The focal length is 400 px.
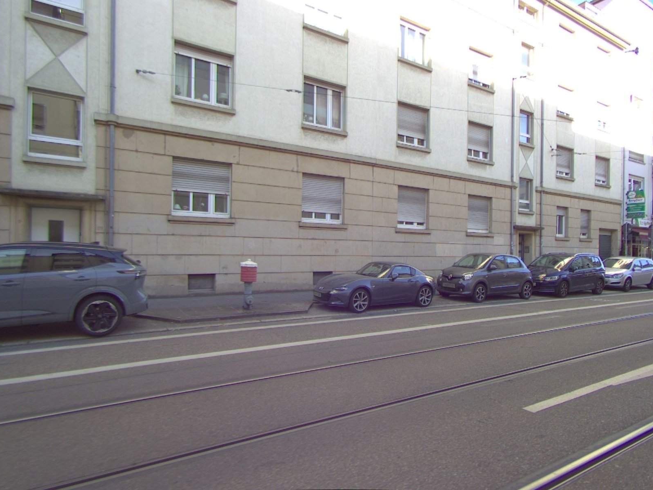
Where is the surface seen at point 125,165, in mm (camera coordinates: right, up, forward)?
(-5390, 2061, 11097)

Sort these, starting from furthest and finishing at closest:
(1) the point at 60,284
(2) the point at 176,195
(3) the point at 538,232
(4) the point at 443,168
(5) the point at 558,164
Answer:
(5) the point at 558,164, (3) the point at 538,232, (2) the point at 176,195, (4) the point at 443,168, (1) the point at 60,284

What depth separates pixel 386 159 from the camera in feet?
50.7

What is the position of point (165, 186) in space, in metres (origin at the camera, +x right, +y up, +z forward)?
(-4.51, 1.58, 11.58)

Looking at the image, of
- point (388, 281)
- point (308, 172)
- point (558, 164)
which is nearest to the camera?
point (388, 281)

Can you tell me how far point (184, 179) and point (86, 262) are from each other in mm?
5132

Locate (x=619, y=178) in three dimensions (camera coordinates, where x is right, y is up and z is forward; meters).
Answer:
(19.04, 4.17, 25.23)

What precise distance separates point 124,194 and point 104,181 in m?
0.55

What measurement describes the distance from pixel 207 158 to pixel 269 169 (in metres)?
1.94

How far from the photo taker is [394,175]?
15.7m

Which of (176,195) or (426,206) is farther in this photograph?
(176,195)

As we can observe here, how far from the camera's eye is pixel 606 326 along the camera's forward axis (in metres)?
7.76

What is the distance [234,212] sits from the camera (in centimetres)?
1257

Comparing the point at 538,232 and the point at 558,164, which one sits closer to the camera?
the point at 538,232

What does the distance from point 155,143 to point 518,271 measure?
12.2 meters

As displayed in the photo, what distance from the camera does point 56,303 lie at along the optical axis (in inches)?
279

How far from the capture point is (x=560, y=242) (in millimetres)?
21837

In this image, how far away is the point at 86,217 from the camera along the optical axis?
35.1ft

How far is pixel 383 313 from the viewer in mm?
9530

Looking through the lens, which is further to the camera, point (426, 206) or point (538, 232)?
point (538, 232)

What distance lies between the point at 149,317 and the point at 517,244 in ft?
60.3

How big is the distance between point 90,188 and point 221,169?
3497 mm

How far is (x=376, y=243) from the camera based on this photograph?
50.4 feet
